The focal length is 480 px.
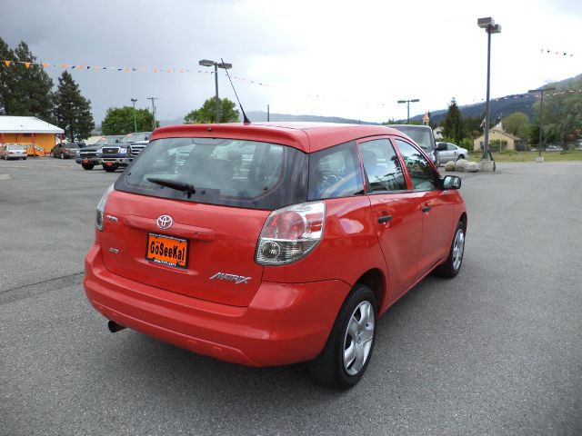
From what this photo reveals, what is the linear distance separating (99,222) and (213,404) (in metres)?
1.36

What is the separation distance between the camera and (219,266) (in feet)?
8.41

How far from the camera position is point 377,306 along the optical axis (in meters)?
3.30

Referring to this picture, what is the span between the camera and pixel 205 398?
2.85 meters

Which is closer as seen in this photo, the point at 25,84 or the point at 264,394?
the point at 264,394

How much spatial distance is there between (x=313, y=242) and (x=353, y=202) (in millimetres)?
498

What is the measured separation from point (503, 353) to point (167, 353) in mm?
2392

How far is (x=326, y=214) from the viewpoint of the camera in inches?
104

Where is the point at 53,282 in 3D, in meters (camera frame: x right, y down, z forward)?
(-2.48, 0.67, 5.00)

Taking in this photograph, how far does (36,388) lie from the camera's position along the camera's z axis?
293 cm

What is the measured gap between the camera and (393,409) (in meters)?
2.74

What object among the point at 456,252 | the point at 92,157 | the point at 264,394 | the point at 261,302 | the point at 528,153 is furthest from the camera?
the point at 528,153

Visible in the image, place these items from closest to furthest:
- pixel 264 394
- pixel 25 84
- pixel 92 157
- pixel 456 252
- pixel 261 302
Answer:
pixel 261 302 < pixel 264 394 < pixel 456 252 < pixel 92 157 < pixel 25 84

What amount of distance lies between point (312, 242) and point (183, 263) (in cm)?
74

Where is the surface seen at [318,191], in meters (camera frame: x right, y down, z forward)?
(0.16, -0.15, 2.71)

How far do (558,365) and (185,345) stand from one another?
8.18ft

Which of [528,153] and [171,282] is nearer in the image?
[171,282]

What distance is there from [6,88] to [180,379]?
89.1m

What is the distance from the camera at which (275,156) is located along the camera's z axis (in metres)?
2.71

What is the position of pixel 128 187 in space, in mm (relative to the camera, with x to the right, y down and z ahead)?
(-1041, -195, 3076)

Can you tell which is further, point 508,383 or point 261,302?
point 508,383

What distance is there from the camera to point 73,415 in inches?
105

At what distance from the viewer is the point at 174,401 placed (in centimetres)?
281
